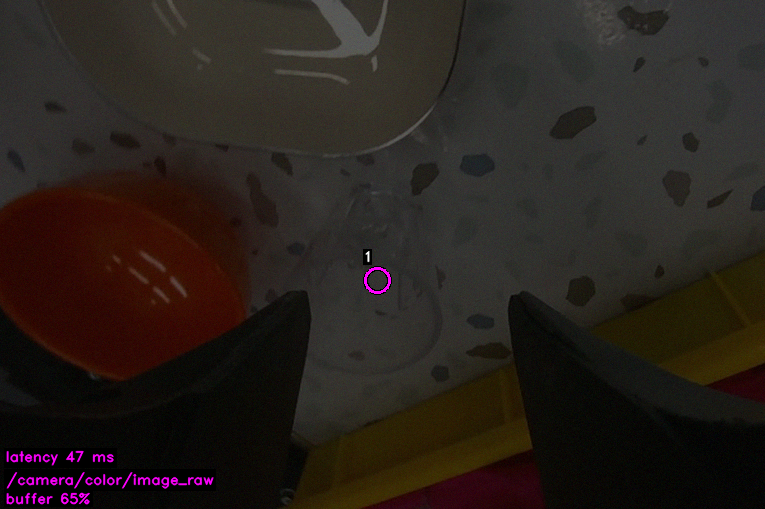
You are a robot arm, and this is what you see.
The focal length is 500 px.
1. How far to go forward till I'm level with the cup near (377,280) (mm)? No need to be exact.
77 mm.
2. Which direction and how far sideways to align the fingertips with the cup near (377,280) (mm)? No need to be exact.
Left 18 mm.
